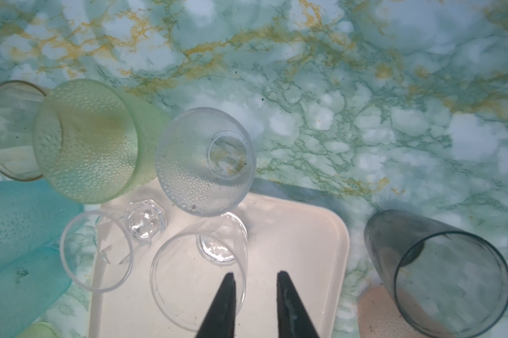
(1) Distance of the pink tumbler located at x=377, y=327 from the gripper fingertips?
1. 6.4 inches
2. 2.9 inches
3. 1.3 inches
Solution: 1
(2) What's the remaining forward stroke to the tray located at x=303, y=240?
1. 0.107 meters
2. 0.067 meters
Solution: 1
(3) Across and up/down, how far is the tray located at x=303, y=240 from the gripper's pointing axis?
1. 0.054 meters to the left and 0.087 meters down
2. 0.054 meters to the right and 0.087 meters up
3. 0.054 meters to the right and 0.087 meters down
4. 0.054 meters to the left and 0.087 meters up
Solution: 3
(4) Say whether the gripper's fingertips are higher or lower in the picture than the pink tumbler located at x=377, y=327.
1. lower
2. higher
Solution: 2
